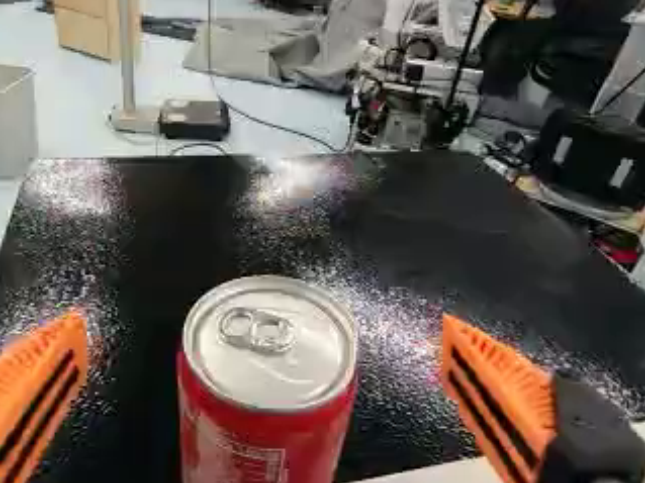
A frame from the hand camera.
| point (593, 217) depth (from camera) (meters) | 1.48 |
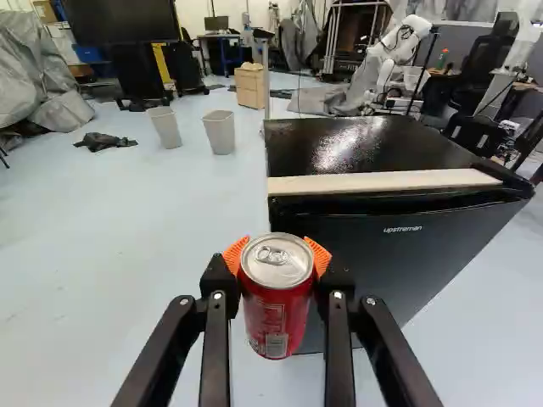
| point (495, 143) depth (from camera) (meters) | 1.24 |
